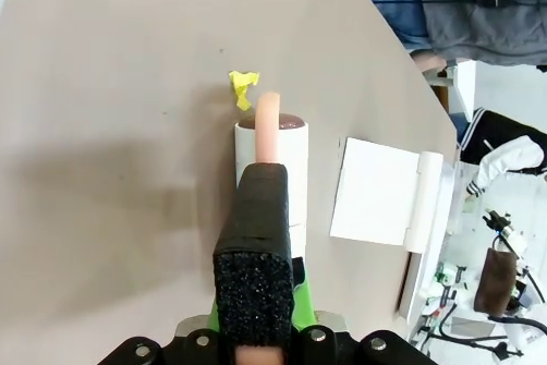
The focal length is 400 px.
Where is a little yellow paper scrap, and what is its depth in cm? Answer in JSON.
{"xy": [241, 81], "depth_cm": 25.2}
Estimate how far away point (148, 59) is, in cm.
19.4
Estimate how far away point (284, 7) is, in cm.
28.0
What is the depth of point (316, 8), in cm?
31.5
